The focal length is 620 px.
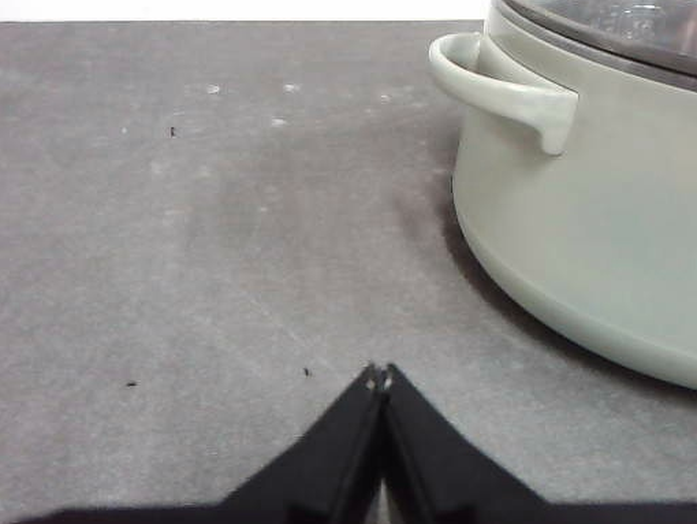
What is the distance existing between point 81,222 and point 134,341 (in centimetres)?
10.9

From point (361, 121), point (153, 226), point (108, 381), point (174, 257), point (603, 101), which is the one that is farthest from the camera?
point (361, 121)

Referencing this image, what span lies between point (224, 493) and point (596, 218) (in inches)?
6.62

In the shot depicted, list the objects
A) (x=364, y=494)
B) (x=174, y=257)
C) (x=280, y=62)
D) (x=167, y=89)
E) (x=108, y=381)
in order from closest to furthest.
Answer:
(x=364, y=494) → (x=108, y=381) → (x=174, y=257) → (x=167, y=89) → (x=280, y=62)

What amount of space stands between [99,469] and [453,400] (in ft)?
0.451

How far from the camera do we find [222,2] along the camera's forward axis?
2.194ft

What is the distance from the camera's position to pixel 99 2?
2.135ft

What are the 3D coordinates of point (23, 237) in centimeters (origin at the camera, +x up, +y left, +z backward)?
(1.3, 17.3, -34.3)

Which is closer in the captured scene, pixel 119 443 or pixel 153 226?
pixel 119 443

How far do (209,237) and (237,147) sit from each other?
0.112 metres

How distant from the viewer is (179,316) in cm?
29.6

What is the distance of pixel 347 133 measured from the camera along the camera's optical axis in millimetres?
463

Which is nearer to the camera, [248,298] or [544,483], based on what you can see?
[544,483]

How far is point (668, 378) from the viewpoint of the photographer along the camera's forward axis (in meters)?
0.248

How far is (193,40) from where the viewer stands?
2.031 ft

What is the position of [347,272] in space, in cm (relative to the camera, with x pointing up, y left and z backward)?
(-0.6, 0.0, -32.7)

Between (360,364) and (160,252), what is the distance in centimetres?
13.2

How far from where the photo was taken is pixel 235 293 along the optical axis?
0.311 m

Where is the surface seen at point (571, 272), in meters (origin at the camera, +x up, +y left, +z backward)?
(-0.004, -0.090, -0.246)

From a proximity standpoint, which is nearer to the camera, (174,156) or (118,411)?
(118,411)

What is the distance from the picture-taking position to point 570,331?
0.262 meters

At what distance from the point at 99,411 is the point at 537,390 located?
0.180 meters

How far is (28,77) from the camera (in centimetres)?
52.4
